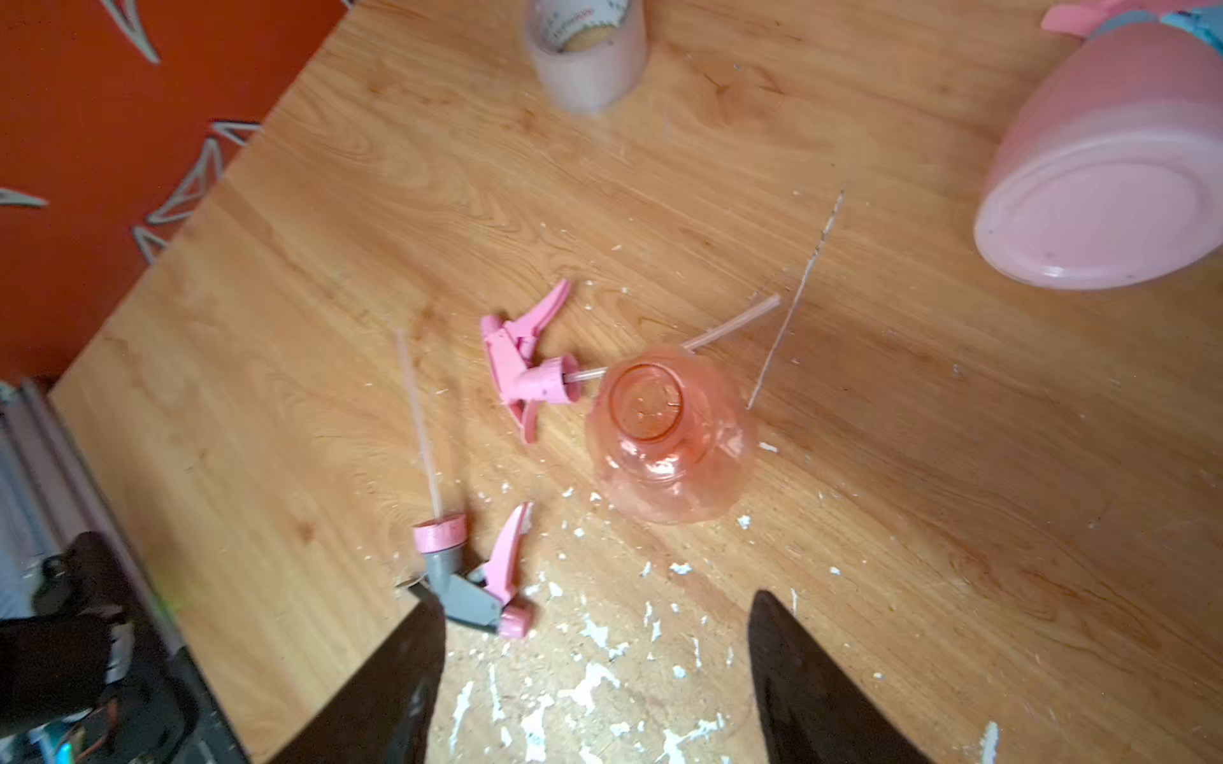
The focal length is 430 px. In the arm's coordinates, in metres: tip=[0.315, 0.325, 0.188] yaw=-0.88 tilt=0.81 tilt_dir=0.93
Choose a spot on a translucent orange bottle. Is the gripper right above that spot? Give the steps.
Translucent orange bottle: pixel (669, 437)
Where the gripper would land: (670, 559)
Offset right in the picture: about 0.013 m
Offset up in the picture: about 0.047 m
Picture right, in the arm's axes = (cos(yaw), sin(yaw)) = (cos(-0.88), sin(-0.88)) = (0.637, -0.771)
Picture up, in the arm's axes = (-sin(yaw), cos(yaw)) = (0.771, 0.637)
Move = offset right * picture right + offset up * picture up = 0.013 * (0.637, -0.771) + 0.047 * (0.771, 0.637) = (0.045, 0.020) m
Target = tip + move = (0.315, 0.325) + (0.045, 0.020) = (0.360, 0.345) m
Length of the move = sqrt(0.045^2 + 0.020^2) = 0.049 m
Lined up (within 0.02 m)? 0.049 >= 0.02, so no
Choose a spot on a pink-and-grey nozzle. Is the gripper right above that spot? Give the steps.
Pink-and-grey nozzle: pixel (470, 583)
Where the gripper would land: (670, 559)
Offset right in the picture: about -0.119 m
Offset up in the picture: about -0.014 m
Picture right, in the arm's axes = (cos(yaw), sin(yaw)) = (cos(-0.88), sin(-0.88)) = (0.637, -0.771)
Picture up, in the arm's axes = (-sin(yaw), cos(yaw)) = (0.771, 0.637)
Move = offset right * picture right + offset up * picture up = -0.119 * (0.637, -0.771) + (-0.014) * (0.771, 0.637) = (-0.087, 0.083) m
Target = tip + move = (0.315, 0.325) + (-0.087, 0.083) = (0.228, 0.408) m
Length of the move = sqrt((-0.087)^2 + 0.083^2) = 0.120 m
Lined up (within 0.02 m)? 0.120 >= 0.02, so no
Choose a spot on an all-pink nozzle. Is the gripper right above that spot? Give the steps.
All-pink nozzle: pixel (529, 370)
Where the gripper would land: (670, 559)
Offset right in the picture: about -0.087 m
Offset up in the picture: about 0.110 m
Picture right, in the arm's axes = (cos(yaw), sin(yaw)) = (cos(-0.88), sin(-0.88)) = (0.637, -0.771)
Picture up, in the arm's axes = (-sin(yaw), cos(yaw)) = (0.771, 0.637)
Move = offset right * picture right + offset up * picture up = -0.087 * (0.637, -0.771) + 0.110 * (0.771, 0.637) = (0.029, 0.137) m
Target = tip + move = (0.315, 0.325) + (0.029, 0.137) = (0.344, 0.462) m
Length of the move = sqrt(0.029^2 + 0.137^2) = 0.140 m
Lined up (within 0.02 m)? 0.140 >= 0.02, so no
